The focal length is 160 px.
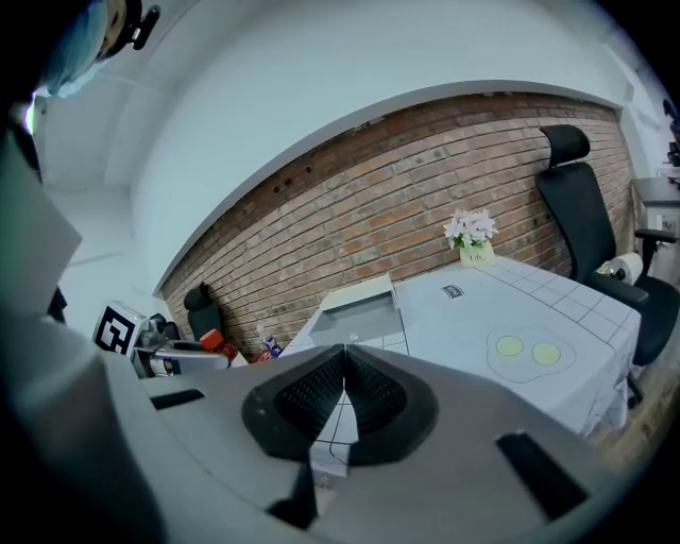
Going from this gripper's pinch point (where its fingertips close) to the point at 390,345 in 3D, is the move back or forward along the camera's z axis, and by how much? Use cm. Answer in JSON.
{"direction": "forward", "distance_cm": 22.3}

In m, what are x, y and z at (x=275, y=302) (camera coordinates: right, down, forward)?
(-0.398, 0.195, 0.890)

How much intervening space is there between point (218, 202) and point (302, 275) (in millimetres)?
593

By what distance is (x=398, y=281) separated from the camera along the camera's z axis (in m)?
0.689

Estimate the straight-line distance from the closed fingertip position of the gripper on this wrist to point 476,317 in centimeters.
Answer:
34.4

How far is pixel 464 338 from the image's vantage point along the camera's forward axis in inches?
9.78

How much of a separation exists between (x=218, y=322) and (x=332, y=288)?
0.876 m

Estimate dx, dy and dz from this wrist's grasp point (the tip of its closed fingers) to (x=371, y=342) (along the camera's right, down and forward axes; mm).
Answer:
(74, 125, 260)

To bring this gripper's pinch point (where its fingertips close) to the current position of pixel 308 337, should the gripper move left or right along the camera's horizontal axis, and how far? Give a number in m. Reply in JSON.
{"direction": "left", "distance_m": 0.113}

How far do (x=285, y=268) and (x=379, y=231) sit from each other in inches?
20.12

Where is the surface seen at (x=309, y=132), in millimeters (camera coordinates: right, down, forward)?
(-129, -521, 496)

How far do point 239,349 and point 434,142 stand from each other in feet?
6.033

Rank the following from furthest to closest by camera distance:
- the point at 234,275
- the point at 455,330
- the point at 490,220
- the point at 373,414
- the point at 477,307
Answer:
1. the point at 234,275
2. the point at 490,220
3. the point at 477,307
4. the point at 455,330
5. the point at 373,414

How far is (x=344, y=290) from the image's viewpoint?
2.009ft

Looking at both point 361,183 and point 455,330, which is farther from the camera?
point 361,183

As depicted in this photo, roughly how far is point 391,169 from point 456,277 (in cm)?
49.2

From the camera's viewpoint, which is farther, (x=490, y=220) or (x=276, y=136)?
(x=276, y=136)

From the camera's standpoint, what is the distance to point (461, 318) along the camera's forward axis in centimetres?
30.4

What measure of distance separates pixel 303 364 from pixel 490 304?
0.415m

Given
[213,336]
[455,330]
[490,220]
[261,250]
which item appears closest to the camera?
[213,336]

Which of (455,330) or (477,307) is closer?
(455,330)

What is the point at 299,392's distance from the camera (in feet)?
0.206

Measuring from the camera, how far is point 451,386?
0.174 ft

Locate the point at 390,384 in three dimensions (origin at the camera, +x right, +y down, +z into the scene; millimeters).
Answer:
(22, 54, 64)

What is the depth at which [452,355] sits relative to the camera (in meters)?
0.229

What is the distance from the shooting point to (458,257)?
600 mm

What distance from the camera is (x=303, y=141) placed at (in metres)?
0.531
